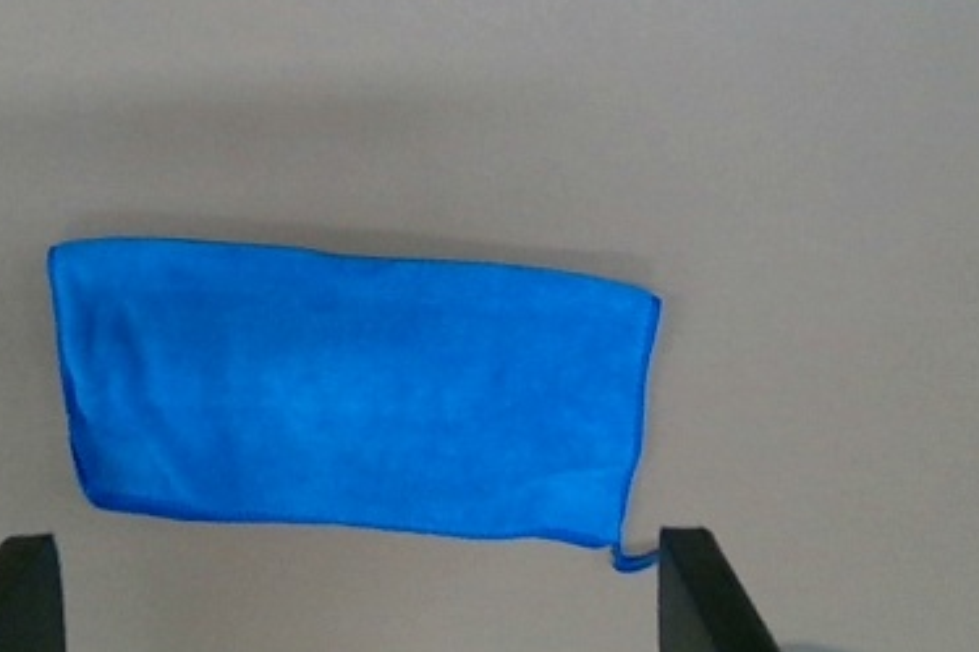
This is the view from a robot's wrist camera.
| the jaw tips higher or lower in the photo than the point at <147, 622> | Higher. |
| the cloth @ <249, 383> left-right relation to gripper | Left. |
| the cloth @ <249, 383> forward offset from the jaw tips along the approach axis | 13.6 in. |
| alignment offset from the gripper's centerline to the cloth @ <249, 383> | 3.0 in to the left and 3.3 in down. |
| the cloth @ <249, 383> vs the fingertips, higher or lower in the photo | Higher. |
